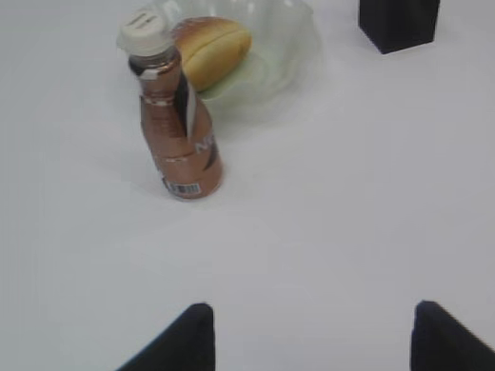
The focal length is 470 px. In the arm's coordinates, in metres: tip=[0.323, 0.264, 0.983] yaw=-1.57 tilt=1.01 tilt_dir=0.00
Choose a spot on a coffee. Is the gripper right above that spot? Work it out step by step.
Coffee: pixel (175, 124)
Where the gripper would land: below the picture
Gap right in the picture: about -0.103 m
Gap up in the picture: about 0.225 m
Picture right, in the arm's axes = (cos(yaw), sin(yaw)) = (cos(-1.57), sin(-1.57)) = (0.001, -1.000)
Picture up, in the arm's axes = (-sin(yaw), cos(yaw)) = (1.000, 0.001)
Move = gap right * picture right + gap up * picture up = -0.103 * (0.001, -1.000) + 0.225 * (1.000, 0.001) = (0.225, 0.103) m
Target = tip + move = (0.323, 0.264) + (0.225, 0.103) = (0.548, 0.367) m
Distance to move = sqrt(0.225^2 + 0.103^2) = 0.247 m
Lined up (within 0.02 m)? 0.247 >= 0.02, so no
